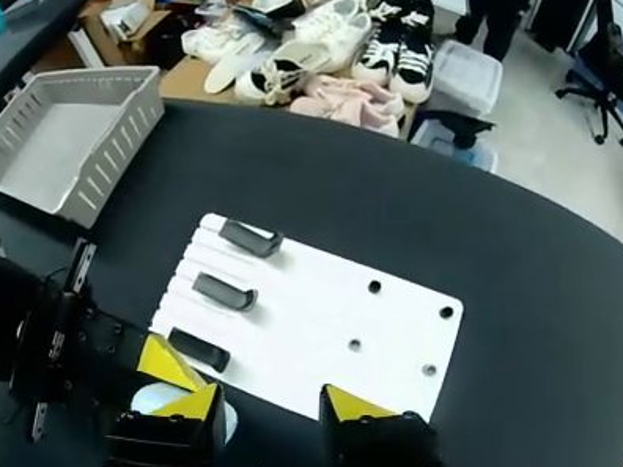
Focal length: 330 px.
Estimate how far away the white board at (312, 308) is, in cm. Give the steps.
Real size ≈ 15.8 cm
Opposite edges: (278, 404), (332, 255)
Size in pixels = √((332 - 278)² + (404 - 255)²) = 158 px
Distance = focal length × real size / size in pixels = 330 × 15.8 / 158 = 33.0 cm
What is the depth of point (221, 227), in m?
0.360
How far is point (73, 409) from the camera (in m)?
0.151
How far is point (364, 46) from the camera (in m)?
0.745
